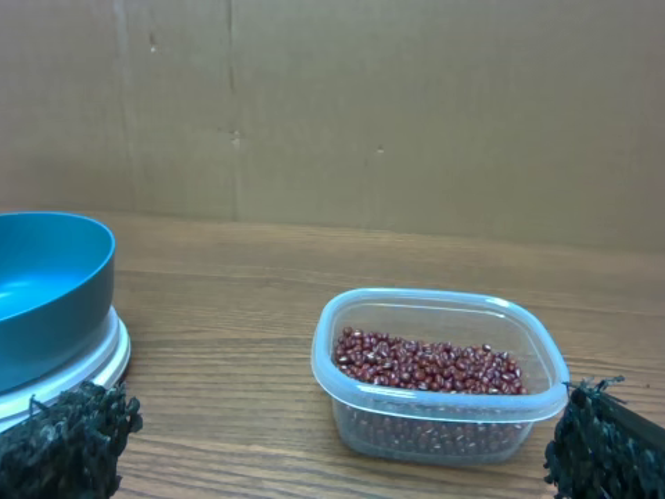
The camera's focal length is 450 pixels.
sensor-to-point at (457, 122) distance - 55.8cm
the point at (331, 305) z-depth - 32.1cm
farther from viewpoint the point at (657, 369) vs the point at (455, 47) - The point at (455, 47)
